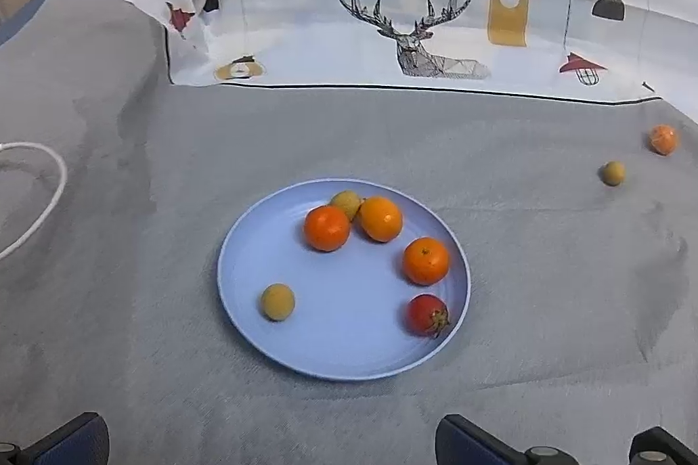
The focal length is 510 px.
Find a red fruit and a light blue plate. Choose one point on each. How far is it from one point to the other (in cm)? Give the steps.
Red fruit: at (428, 315), depth ≈ 35.2 cm
Light blue plate: at (262, 264), depth ≈ 40.8 cm
Difference across the image ≈ 12.7 cm
Depth difference = 40.8 - 35.2 = 5.6 cm
Distance = √(difference across the image² + depth difference²) = √(12.7² + 5.6²) = 13.9 cm
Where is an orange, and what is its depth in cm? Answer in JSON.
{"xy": [661, 138], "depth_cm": 45.9}
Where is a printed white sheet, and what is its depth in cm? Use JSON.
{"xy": [425, 21], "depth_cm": 61.0}
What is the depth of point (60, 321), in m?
0.321
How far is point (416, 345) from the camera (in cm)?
36.0
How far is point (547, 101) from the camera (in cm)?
53.4
